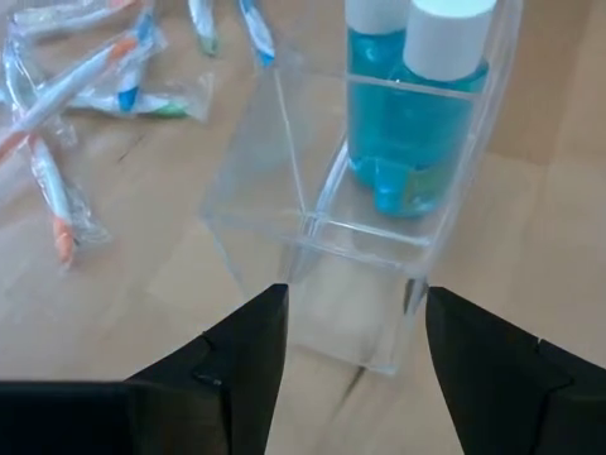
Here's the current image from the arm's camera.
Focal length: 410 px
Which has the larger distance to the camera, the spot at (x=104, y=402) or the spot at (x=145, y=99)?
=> the spot at (x=145, y=99)
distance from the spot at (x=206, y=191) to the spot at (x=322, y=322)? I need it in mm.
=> ~92 mm
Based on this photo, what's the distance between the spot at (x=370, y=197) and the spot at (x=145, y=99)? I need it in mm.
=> ~149 mm
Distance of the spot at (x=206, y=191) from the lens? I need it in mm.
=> ~208 mm
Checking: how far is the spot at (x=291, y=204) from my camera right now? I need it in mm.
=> ~198 mm
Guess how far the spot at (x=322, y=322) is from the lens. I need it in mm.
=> ~162 mm
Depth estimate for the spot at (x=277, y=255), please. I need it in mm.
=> ~182 mm
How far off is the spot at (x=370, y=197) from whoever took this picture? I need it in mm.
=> ~195 mm
